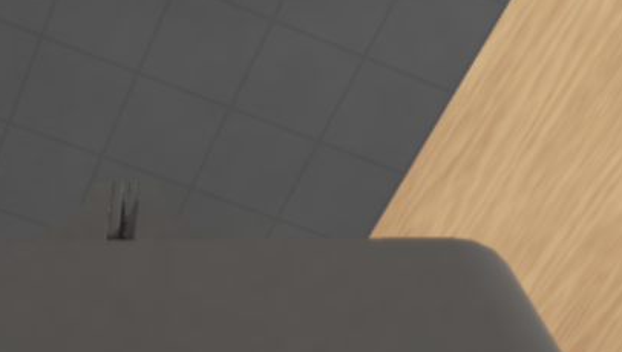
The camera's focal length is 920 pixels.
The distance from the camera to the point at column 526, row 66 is 1589 mm.
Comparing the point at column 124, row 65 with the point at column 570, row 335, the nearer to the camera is the point at column 124, row 65.
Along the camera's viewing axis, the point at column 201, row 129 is 515 mm out.
